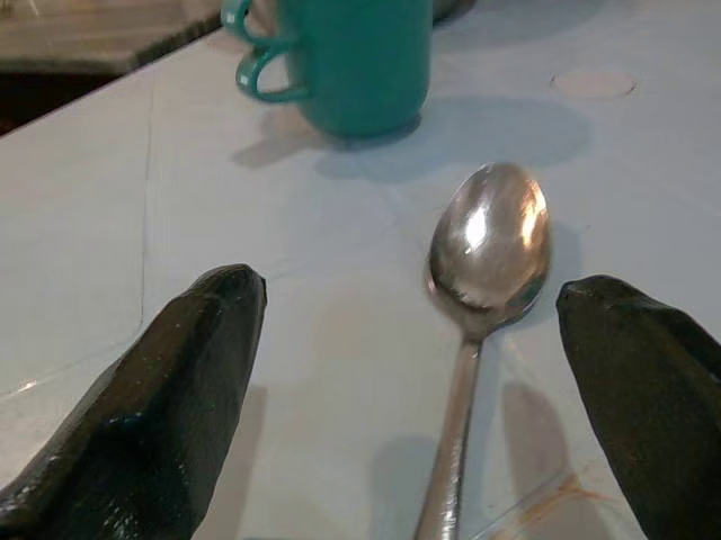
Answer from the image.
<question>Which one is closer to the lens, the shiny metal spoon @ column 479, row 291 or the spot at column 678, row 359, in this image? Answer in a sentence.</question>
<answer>From the camera's viewpoint, the closer of the shiny metal spoon @ column 479, row 291 and the spot at column 678, row 359 is the spot at column 678, row 359.</answer>
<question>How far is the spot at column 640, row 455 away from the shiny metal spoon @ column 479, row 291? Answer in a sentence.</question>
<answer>Going straight from the spot at column 640, row 455 to the shiny metal spoon @ column 479, row 291 covers 72 mm.</answer>
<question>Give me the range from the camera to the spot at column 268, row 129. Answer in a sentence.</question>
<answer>Relative to the camera, the spot at column 268, row 129 sits at a depth of 271 mm.</answer>
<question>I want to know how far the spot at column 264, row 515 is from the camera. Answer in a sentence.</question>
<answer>The camera depth at the spot at column 264, row 515 is 110 mm.</answer>
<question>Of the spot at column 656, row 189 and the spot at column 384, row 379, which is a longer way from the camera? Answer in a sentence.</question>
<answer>Of the spot at column 656, row 189 and the spot at column 384, row 379, the more remote from the camera is the spot at column 656, row 189.</answer>
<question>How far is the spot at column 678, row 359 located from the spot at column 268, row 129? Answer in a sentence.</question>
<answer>distance from the spot at column 678, row 359 to the spot at column 268, row 129 is roughly 246 mm</answer>
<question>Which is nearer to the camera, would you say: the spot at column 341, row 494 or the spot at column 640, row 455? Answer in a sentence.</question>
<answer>Looking at the spot at column 341, row 494 and the spot at column 640, row 455, the camera sits closer to the spot at column 640, row 455.</answer>
